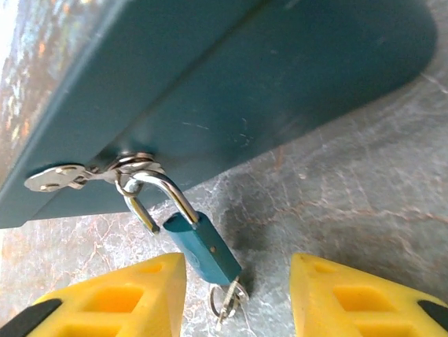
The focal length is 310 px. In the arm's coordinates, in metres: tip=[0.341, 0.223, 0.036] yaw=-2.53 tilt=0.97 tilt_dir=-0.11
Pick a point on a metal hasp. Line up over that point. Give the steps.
Metal hasp: pixel (61, 176)
Where the gripper would land: (280, 257)
Gap right in the picture ≈ -0.022 m
Gap up in the picture ≈ 0.026 m
Picture right, in the arm's axes = (cos(yaw), sin(yaw)) = (cos(-2.53), sin(-2.53)) = (-0.819, -0.574)
Picture up, in the arm's axes = (-sin(yaw), cos(yaw)) = (0.574, -0.819)
Move = gap right · picture right + gap up · picture up = -0.022 · (-0.819, -0.574) + 0.026 · (0.574, -0.819) = (0.033, -0.009) m
Goal = tip + move = (0.341, 0.223) + (0.033, -0.009) = (0.374, 0.214) m
Length of the move = √(0.033² + (-0.009)²) = 0.034 m
Lined up already (within 0.02 m)? 0.034 ≥ 0.02, so no
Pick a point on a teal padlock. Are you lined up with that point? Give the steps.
Teal padlock: pixel (203, 247)
Where the gripper would land: (280, 257)
Gap right in the picture ≈ -0.013 m
Gap up in the picture ≈ 0.004 m
Picture right, in the arm's axes = (cos(yaw), sin(yaw)) = (cos(-2.53), sin(-2.53)) = (-0.819, -0.574)
Picture up, in the arm's axes = (-sin(yaw), cos(yaw)) = (0.574, -0.819)
Move = gap right · picture right + gap up · picture up = -0.013 · (-0.819, -0.574) + 0.004 · (0.574, -0.819) = (0.013, 0.004) m
Goal = tip + move = (0.341, 0.223) + (0.013, 0.004) = (0.354, 0.227) m
Length of the move = √(0.013² + 0.004²) = 0.014 m
Lined up (within 0.02 m)? 0.014 < 0.02, so yes
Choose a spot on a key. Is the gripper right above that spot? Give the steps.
Key: pixel (230, 301)
Where the gripper would land: (280, 257)
Gap right in the picture ≈ -0.022 m
Gap up in the picture ≈ -0.020 m
Picture right, in the arm's axes = (cos(yaw), sin(yaw)) = (cos(-2.53), sin(-2.53)) = (-0.819, -0.574)
Picture up, in the arm's axes = (-sin(yaw), cos(yaw)) = (0.574, -0.819)
Move = gap right · picture right + gap up · picture up = -0.022 · (-0.819, -0.574) + (-0.020) · (0.574, -0.819) = (0.007, 0.029) m
Goal = tip + move = (0.341, 0.223) + (0.007, 0.029) = (0.348, 0.252) m
Length of the move = √(0.007² + 0.029²) = 0.030 m
Lined up (within 0.02 m)? 0.030 ≥ 0.02, so no
